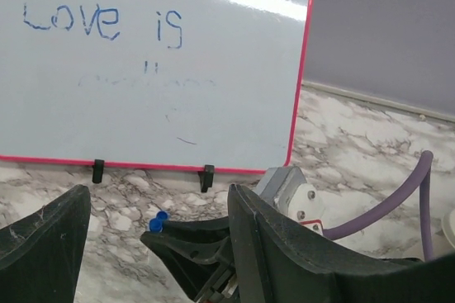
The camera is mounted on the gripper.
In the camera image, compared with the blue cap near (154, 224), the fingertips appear higher.
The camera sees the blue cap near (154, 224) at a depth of 0.35 metres.
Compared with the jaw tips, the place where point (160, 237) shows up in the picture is lower.
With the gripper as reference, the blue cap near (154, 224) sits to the left.
